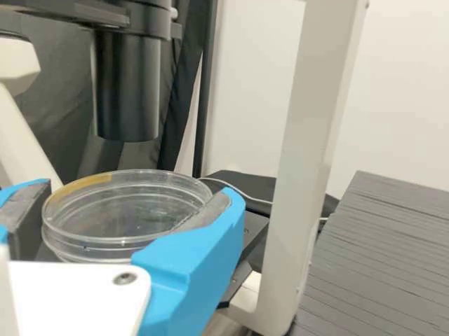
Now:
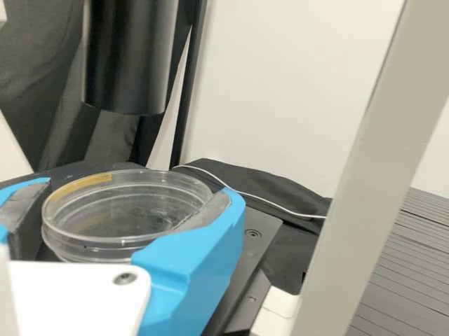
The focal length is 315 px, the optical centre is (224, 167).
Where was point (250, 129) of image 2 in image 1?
[264, 140]
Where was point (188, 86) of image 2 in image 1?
[203, 104]
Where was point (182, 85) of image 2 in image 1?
[198, 104]
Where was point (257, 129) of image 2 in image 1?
[271, 139]
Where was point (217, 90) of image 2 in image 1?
[231, 106]
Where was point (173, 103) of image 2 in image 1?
[192, 122]
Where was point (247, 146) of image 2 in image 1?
[263, 156]
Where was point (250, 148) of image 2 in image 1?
[266, 157]
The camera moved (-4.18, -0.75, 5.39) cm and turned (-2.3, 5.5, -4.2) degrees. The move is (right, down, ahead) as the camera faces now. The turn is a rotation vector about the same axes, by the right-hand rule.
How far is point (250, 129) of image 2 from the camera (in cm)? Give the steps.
Same point in image 1: (264, 140)
Lens distortion: small
With the camera's turn undone = (264, 140) rotated by (2.3, -5.5, 4.2) degrees = (236, 129)
Disparity in x = 236 - 250 = -14 px
Pixels from centre = 236 - 224 = 12 px
Depth = (focal length × move right - pixels from centre × move ahead) / disparity = (315 × (-4.18) - 12 × 5.39) / (-14) = (-1316.7 - 64.68) / (-14) = -1381.38 / (-14) = 98.7 cm
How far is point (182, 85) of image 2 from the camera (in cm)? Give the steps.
Same point in image 1: (198, 104)
Lens distortion: small
With the camera's turn undone = (198, 104) rotated by (2.3, -5.5, 4.2) degrees = (172, 87)
Disparity in x = 172 - 182 = -10 px
Pixels from centre = 172 - 224 = -52 px
Depth = (focal length × move right - pixels from centre × move ahead) / disparity = (315 × (-4.18) - (-52) × 5.39) / (-10) = (-1316.7 - (-280.28)) / (-10) = -1036.42 / (-10) = 103.6 cm
